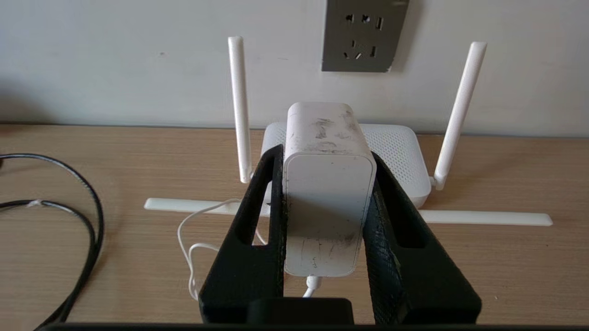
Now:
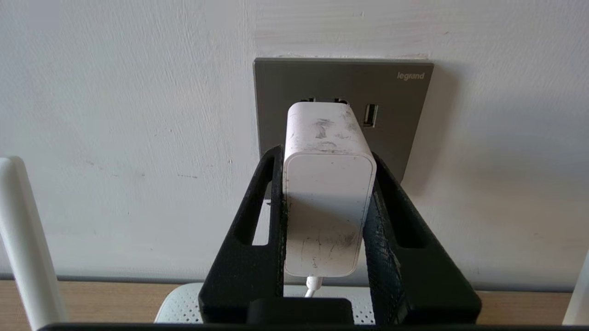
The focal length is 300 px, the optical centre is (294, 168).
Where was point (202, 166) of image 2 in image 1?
[297, 57]
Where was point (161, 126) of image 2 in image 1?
[279, 34]
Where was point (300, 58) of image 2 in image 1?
out of view
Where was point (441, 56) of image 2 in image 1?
out of view
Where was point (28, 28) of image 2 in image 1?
out of view
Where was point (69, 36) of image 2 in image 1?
out of view
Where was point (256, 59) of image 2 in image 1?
out of view
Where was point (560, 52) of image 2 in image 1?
out of view
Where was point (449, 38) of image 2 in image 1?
out of view
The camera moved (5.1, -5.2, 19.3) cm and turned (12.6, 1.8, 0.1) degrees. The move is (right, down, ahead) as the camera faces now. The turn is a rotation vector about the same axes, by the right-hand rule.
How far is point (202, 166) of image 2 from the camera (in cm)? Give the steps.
Same point in image 1: (297, 57)
Lens distortion: small
With the camera's turn undone = (297, 57) rotated by (-12.6, -1.8, -0.1) degrees = (288, 127)
Shift in x = 288 - 202 = 86 px
Pixels from centre = 288 - 294 = -6 px
Depth = (focal length * move right - pixels from centre * move ahead) / shift = (300 * 5.1 - (-6) * 19.3) / 86 = (1530 - (-115.8)) / 86 = 1645.8 / 86 = 19.1 cm
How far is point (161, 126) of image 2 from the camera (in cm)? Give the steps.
Same point in image 1: (279, 34)
Lens distortion: small
With the camera's turn undone = (279, 34) rotated by (-12.6, -1.8, -0.1) degrees = (271, 107)
Shift in x = 271 - 161 = 110 px
Pixels from centre = 271 - 294 = -23 px
Depth = (focal length * move right - pixels from centre * move ahead) / shift = (300 * 5.1 - (-23) * 19.3) / 110 = (1530 - (-443.9)) / 110 = 1973.9 / 110 = 17.9 cm
